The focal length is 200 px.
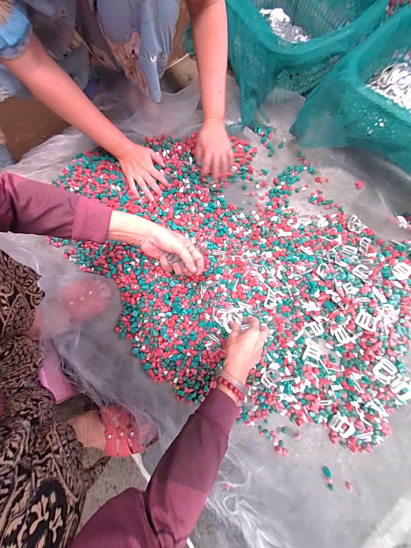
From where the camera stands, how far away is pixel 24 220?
29.5 centimetres

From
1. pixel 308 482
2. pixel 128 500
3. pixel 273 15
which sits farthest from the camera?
pixel 273 15

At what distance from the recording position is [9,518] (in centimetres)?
14.1

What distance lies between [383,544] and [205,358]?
466 mm

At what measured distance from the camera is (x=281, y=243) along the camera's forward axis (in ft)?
1.701

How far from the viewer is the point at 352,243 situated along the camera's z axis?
1.733 ft

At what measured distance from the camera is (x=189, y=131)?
0.593m

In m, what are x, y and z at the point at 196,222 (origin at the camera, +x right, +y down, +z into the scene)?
(-0.025, -0.135, 0.536)

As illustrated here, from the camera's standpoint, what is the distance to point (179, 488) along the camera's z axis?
23.9cm

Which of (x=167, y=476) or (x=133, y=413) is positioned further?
(x=133, y=413)

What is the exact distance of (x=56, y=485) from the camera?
0.582 ft

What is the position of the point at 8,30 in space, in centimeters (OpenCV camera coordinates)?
(-30.7, -37.8, 31.5)

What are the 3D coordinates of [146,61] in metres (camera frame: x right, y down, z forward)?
(-0.118, -0.425, 0.406)

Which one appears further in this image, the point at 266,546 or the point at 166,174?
the point at 166,174

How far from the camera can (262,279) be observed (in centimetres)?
49.2

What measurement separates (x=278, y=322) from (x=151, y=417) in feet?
1.141

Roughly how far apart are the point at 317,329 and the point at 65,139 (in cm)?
86.1

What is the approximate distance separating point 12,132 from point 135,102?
2.324ft

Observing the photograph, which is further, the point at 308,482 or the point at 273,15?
the point at 273,15

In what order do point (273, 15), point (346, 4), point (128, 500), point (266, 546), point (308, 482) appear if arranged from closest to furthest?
point (128, 500) < point (266, 546) < point (308, 482) < point (346, 4) < point (273, 15)

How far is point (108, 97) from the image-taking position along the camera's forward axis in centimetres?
55.4

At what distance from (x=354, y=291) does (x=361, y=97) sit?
440 mm

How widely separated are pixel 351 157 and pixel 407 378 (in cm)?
58.3
